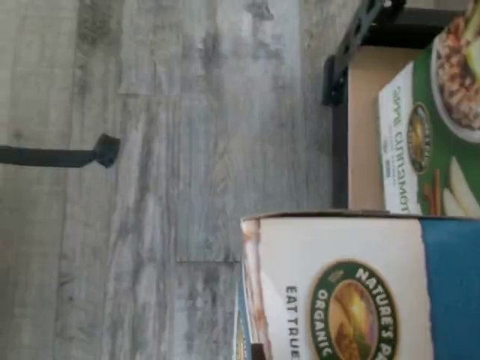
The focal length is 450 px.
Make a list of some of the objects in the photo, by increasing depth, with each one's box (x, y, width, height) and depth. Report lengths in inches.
green oatmeal box: [378, 0, 102, 218], 11.9 in
black metal leg: [0, 134, 120, 34], 18.8 in

